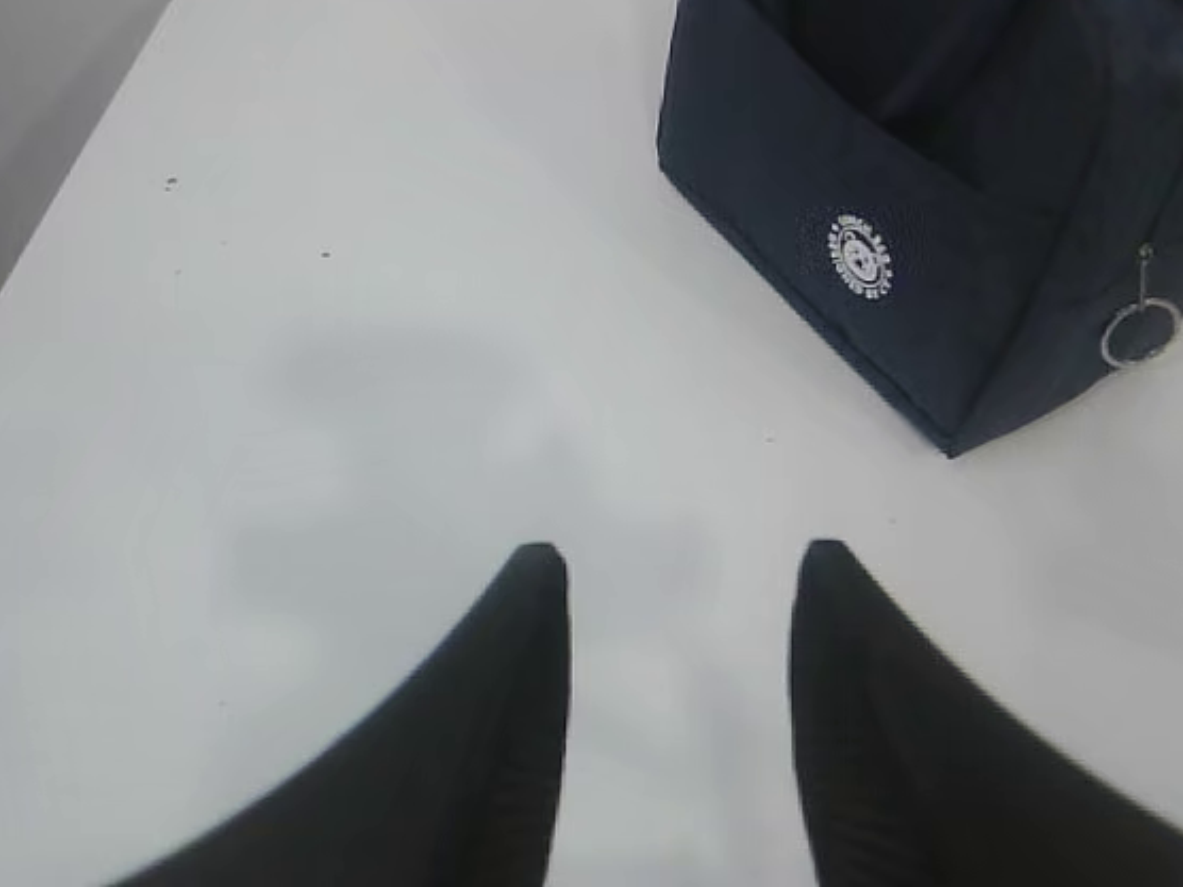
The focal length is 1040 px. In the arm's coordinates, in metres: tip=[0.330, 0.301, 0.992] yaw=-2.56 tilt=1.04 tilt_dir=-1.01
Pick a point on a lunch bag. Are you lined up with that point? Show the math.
Lunch bag: pixel (979, 103)
Going straight down, the gripper lands: below the picture
Offset right in the picture ~ 0.098 m
Offset up in the picture ~ 0.213 m
Picture right, in the arm's axes = (cos(yaw), sin(yaw)) = (cos(-2.56), sin(-2.56)) = (-0.836, -0.549)
Picture up, in the arm's axes = (-sin(yaw), cos(yaw)) = (0.549, -0.836)
Move = offset right * picture right + offset up * picture up = 0.098 * (-0.836, -0.549) + 0.213 * (0.549, -0.836) = (0.035, -0.232) m
Target = tip + move = (0.330, 0.301) + (0.035, -0.232) = (0.365, 0.069) m
Distance to move = sqrt(0.035**2 + (-0.232)**2) = 0.235 m
Lined up (within 0.02 m)? 0.235 >= 0.02, so no
